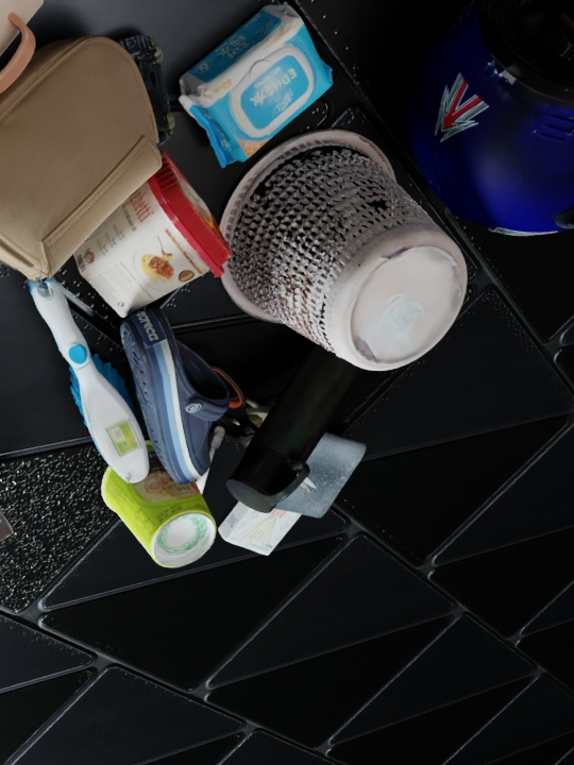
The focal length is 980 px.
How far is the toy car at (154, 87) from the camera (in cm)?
89.3
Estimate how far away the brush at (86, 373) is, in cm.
98.7
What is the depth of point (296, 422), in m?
1.054
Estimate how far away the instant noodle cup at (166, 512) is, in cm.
112.0
